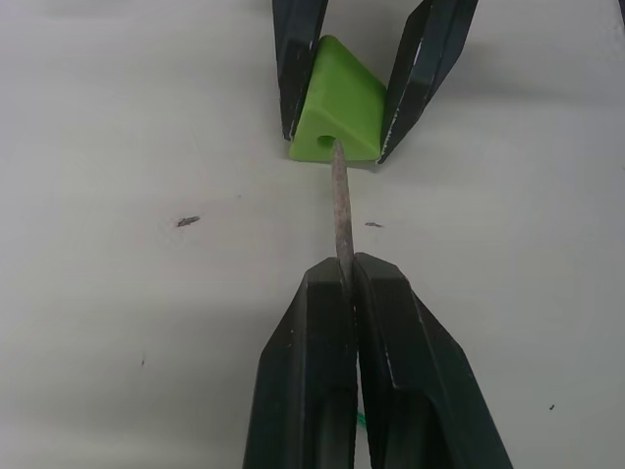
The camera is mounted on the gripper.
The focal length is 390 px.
Q: What's the camera depth reading for the spot at pixel <419, 61>?
A: 4.6 in
Q: How far away from the viewer does the spot at pixel <367, 260> sit?
A: 3.5 in
Q: What's the camera's distance to the spot at pixel <152, 295>?
A: 4.6 in
Q: does the spot at pixel <194, 147> sit further than 10 in away from the lens
Write 1 for yes and 0 for no.
A: 0
Q: Can you tell how far the spot at pixel <186, 219> is from the camera?
A: 5.0 in
Q: Can you tell how far the spot at pixel <344, 197> is from the camera?
A: 4.5 in
Q: How far from the camera would you say the spot at pixel <299, 35> is?
A: 4.5 in
